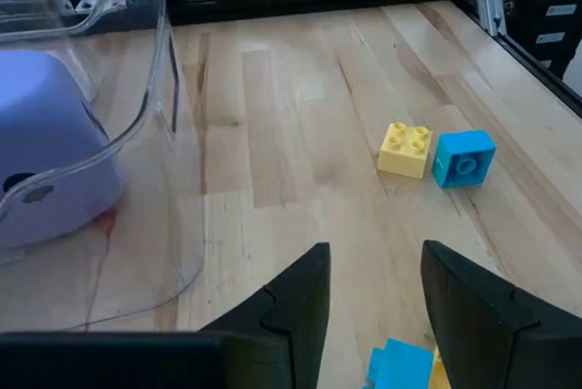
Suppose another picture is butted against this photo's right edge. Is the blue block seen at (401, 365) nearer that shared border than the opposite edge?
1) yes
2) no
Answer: 1
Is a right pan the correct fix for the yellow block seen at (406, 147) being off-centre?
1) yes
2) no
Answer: 1
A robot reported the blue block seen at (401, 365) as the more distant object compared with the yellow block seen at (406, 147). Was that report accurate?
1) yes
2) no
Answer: 2
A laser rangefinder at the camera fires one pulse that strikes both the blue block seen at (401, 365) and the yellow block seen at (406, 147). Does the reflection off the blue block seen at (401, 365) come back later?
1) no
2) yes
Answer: 1
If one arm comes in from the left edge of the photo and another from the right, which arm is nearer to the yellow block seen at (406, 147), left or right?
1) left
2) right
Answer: 2
